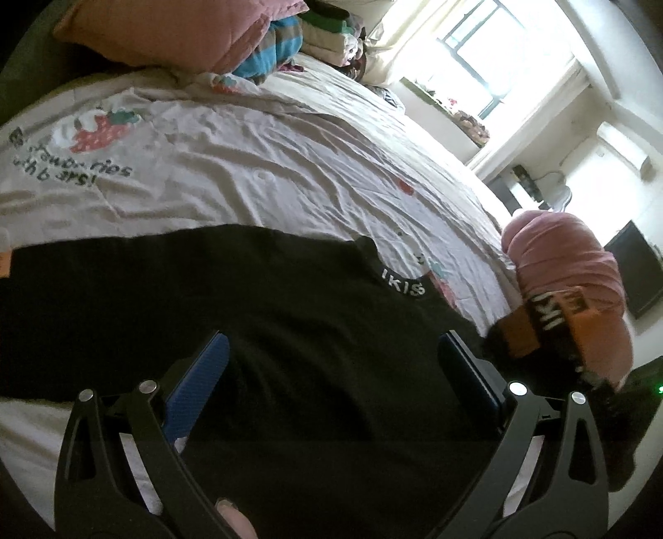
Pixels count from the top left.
The camera is separated from the bed located at (289,174) by 35.4 centimeters.
From where the picture was taken, the pale sheet located at (257,165) is about 32.5 centimeters away.
From the viewpoint of this photo, the black garment located at (232,299) is 20.2 centimeters away.
The distance between the lens and the surface at (337,205) is 37.4 centimeters.
The picture puts the surface at (379,394) at a depth of 22.2 centimeters.
Depth-wise, of the surface at (407,299) and the surface at (512,235), the nearer is the surface at (407,299).
